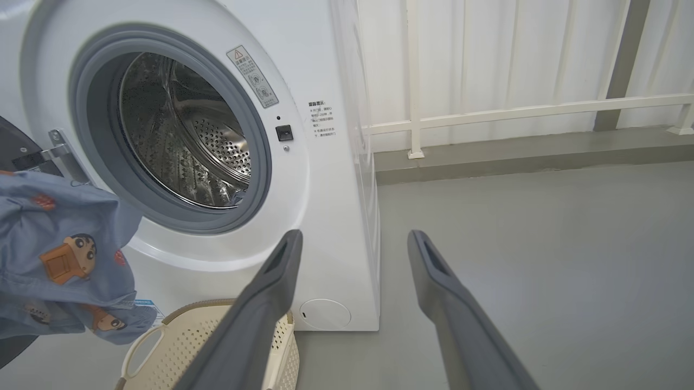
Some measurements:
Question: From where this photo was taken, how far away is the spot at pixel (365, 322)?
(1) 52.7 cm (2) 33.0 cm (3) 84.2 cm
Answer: (1)

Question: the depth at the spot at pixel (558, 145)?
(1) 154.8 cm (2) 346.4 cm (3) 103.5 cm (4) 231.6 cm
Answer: (3)

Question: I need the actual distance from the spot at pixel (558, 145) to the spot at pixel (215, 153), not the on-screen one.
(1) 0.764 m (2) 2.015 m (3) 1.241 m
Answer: (3)

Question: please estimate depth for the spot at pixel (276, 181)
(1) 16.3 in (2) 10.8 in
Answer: (1)

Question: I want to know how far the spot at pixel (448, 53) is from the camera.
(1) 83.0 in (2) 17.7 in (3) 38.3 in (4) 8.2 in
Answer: (3)

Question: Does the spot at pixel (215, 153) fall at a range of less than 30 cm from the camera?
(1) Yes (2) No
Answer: (2)

